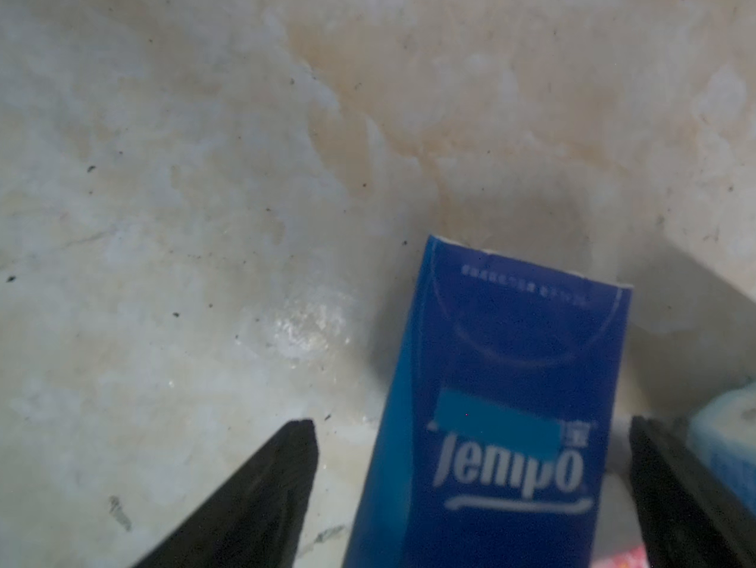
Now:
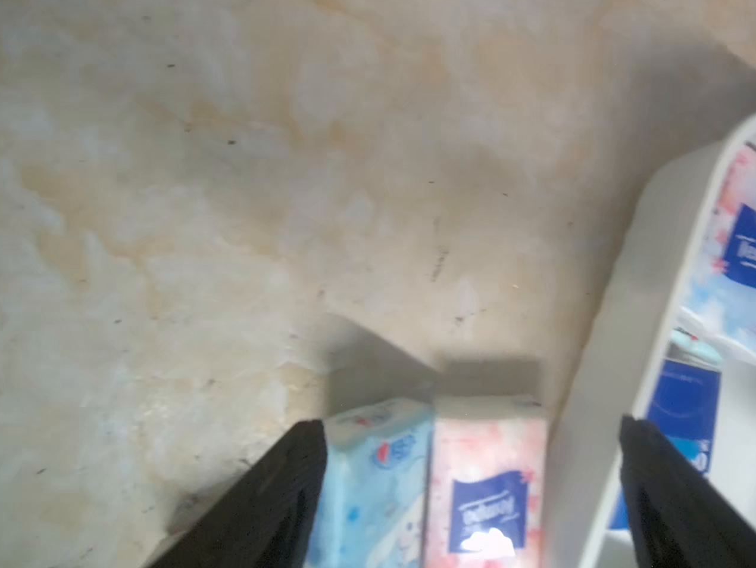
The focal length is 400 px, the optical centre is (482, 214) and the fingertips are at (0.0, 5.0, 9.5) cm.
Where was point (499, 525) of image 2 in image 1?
out of view
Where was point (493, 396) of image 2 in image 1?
out of view
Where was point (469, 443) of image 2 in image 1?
out of view
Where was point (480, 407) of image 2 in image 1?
out of view
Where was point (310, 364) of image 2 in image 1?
[639, 320]
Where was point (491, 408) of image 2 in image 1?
out of view
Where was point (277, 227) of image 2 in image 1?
[606, 119]
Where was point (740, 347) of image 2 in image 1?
out of view
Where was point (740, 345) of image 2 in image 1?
out of view
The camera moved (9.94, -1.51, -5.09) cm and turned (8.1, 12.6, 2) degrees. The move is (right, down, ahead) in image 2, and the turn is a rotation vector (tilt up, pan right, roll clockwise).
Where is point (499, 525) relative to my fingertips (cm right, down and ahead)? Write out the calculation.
Same point in image 1: out of view, so can't triangulate
Depth ≈ 16.4 cm
Right of the camera ≈ 0.8 cm
Down from the camera ≈ 12.0 cm
From the fingertips = (right, down, depth) - fingertips = (0.8, 12.0, 16.4) - (0.0, 5.0, 9.5) = (0.8, 7.0, 6.9) cm
If I closed now, would that point be between the fingertips? no
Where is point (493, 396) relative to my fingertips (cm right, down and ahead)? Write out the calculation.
Same point in image 1: out of view, so can't triangulate
Depth ≈ 18.9 cm
Right of the camera ≈ 0.5 cm
Down from the camera ≈ 8.0 cm
From the fingertips = (right, down, depth) - fingertips = (0.5, 8.0, 18.9) - (0.0, 5.0, 9.5) = (0.5, 3.0, 9.4) cm
If I closed now, would that point be between the fingertips? no
